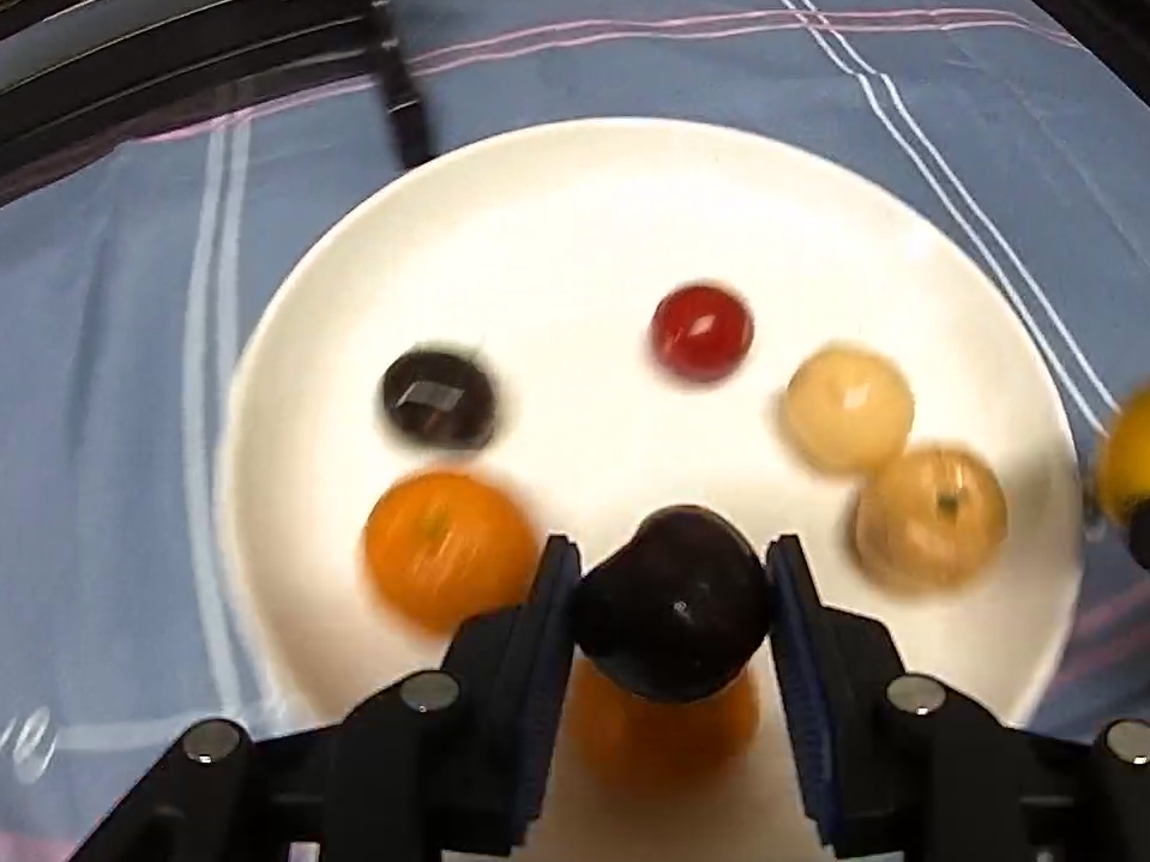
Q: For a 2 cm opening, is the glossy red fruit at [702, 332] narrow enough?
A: no
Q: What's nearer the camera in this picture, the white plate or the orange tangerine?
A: the orange tangerine
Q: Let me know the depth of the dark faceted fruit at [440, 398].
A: about 19.8 cm
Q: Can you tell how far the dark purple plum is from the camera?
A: about 10.5 cm
